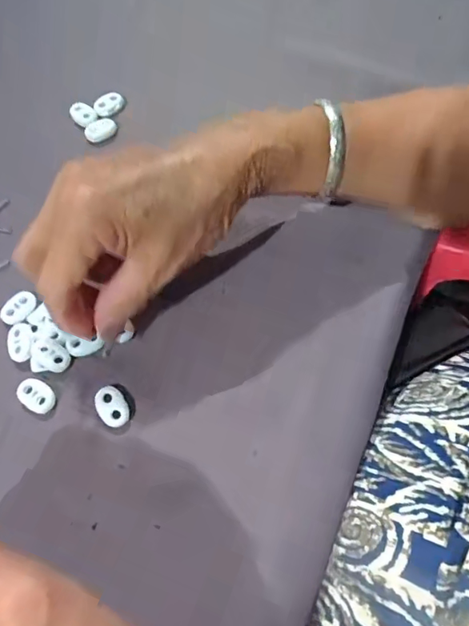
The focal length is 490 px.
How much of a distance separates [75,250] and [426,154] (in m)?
0.195

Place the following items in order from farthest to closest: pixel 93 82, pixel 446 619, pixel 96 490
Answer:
pixel 93 82 → pixel 96 490 → pixel 446 619

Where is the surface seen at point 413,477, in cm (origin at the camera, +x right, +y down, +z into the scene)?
(9.0, 8.3, 24.6)

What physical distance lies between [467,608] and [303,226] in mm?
224

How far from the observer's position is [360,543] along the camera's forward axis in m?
0.244

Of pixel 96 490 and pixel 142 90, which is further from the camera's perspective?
pixel 142 90

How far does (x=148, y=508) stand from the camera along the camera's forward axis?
0.820 feet

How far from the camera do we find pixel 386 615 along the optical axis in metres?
0.222

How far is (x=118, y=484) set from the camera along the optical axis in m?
0.253

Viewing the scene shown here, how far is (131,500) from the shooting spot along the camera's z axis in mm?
251

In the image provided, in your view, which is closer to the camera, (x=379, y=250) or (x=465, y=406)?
(x=465, y=406)

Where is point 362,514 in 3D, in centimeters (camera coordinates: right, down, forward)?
(6.6, 10.4, 25.3)

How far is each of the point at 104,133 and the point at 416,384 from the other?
269 mm

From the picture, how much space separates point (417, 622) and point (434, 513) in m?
0.045

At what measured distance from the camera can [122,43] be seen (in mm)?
582

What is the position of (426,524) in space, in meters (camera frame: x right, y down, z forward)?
(0.088, 0.097, 0.225)

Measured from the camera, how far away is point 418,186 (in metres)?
0.278

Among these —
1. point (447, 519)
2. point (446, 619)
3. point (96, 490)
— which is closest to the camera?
point (446, 619)

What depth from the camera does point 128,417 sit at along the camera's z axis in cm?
26.4

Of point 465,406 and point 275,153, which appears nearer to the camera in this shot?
point 275,153

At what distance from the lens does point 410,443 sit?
26.1 cm

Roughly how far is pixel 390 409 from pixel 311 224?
0.422 ft

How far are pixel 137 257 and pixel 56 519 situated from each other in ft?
0.452
